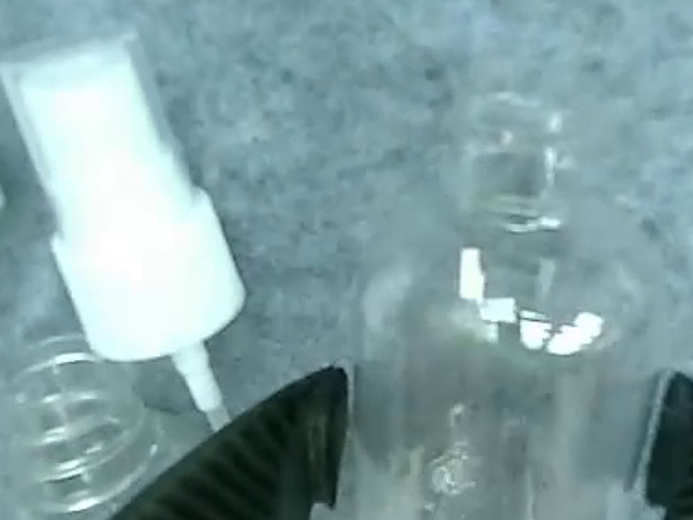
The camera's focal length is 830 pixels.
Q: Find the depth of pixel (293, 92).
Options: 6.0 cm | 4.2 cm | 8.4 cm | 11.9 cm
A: 11.9 cm
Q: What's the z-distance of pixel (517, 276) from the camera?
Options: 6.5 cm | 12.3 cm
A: 12.3 cm
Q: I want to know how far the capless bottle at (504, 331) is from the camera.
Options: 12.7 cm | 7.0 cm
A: 12.7 cm
